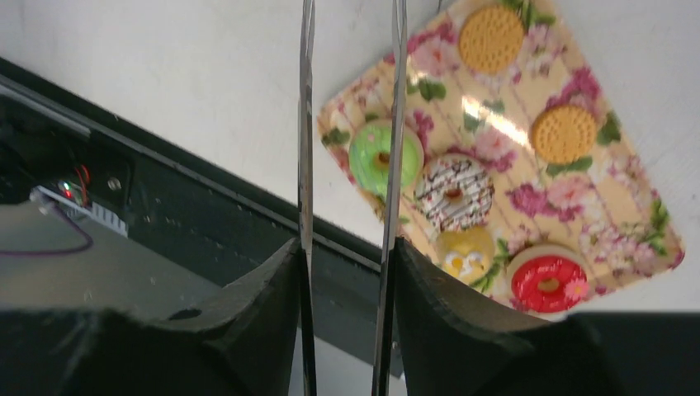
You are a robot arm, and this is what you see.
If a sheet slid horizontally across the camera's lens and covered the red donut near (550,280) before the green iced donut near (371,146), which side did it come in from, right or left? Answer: Right
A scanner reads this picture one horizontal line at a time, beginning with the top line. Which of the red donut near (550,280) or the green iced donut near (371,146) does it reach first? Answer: The green iced donut
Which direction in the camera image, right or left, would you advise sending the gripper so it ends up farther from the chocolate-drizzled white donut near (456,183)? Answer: Left
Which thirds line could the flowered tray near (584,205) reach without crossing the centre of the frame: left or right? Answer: Right
